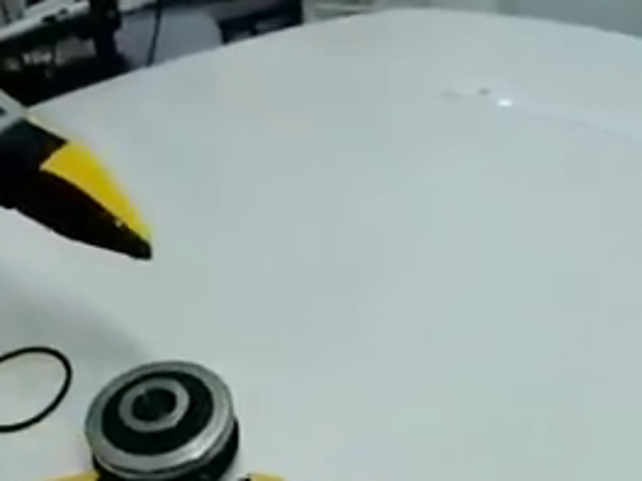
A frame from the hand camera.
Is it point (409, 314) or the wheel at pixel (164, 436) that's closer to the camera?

the wheel at pixel (164, 436)

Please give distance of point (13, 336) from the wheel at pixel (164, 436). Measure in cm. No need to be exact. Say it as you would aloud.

eleven centimetres

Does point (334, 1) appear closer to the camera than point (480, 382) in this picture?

no

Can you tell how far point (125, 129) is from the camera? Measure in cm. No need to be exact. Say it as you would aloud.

forty-two centimetres

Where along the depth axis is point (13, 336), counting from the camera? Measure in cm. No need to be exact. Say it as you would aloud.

eighteen centimetres

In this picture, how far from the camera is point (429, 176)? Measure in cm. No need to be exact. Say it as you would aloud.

twenty-nine centimetres

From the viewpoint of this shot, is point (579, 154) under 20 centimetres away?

no

